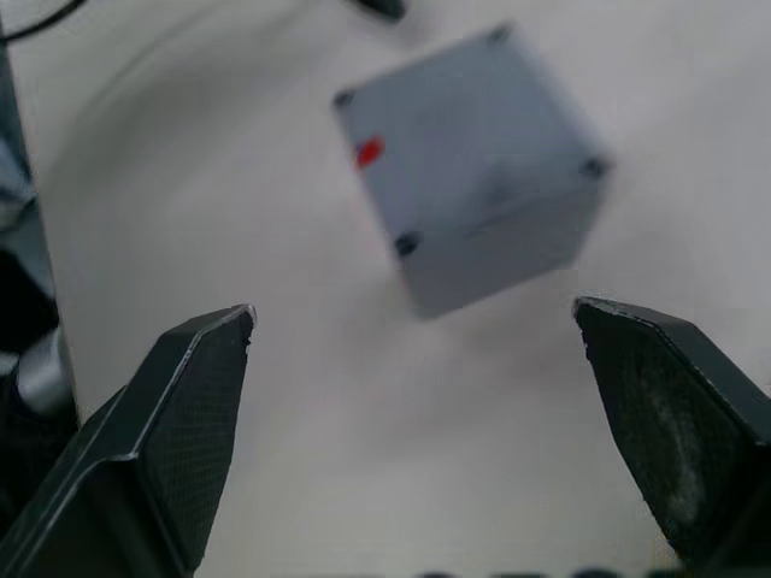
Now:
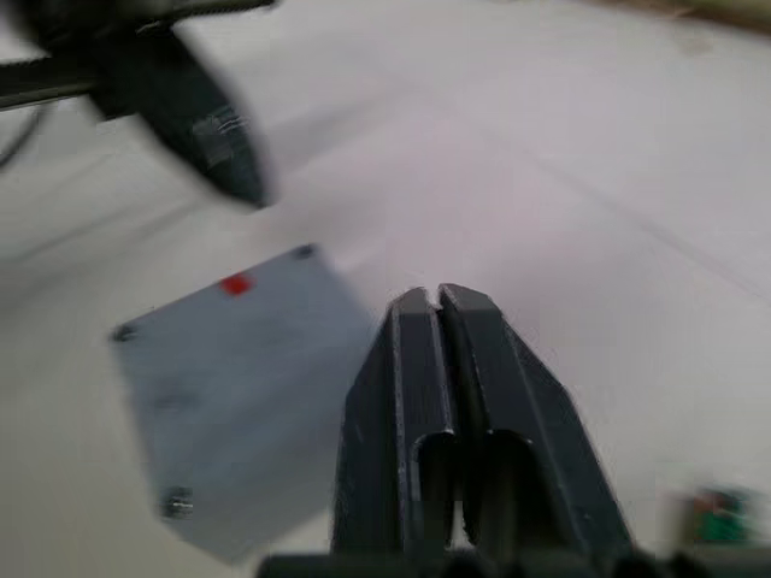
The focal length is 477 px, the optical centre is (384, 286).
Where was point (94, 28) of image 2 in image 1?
out of view
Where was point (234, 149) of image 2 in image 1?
out of view
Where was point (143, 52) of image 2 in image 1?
out of view
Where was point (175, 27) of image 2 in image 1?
out of view
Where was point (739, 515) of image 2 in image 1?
out of view
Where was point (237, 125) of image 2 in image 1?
out of view
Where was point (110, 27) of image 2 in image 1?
out of view
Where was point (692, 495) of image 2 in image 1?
out of view
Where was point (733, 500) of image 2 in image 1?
out of view
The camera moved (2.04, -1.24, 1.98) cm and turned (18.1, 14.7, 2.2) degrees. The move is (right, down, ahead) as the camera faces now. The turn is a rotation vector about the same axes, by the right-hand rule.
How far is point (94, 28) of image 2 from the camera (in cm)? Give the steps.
Same point in image 1: out of view, so can't triangulate
Depth by eye ≈ 14.8 cm
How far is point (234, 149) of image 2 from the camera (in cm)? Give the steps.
Same point in image 1: out of view, so can't triangulate
Depth by eye ≈ 14.8 cm
